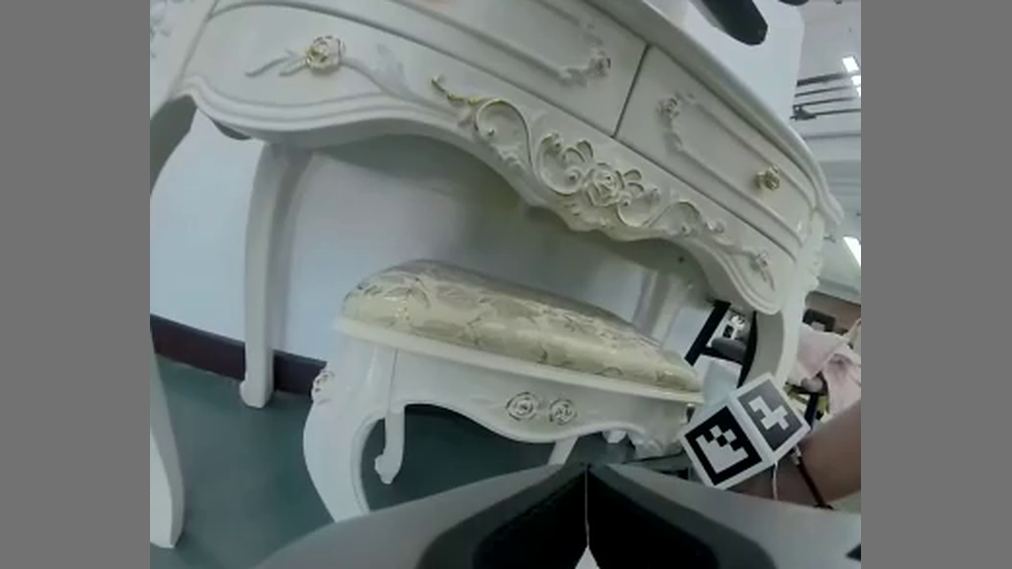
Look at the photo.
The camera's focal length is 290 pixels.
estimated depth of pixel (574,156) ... 25.0 cm
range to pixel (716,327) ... 61.5 cm
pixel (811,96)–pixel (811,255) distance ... 387.9 cm
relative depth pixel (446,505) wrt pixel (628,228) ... -19.8 cm
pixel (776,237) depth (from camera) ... 29.2 cm
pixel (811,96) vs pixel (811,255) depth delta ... 160.7 cm
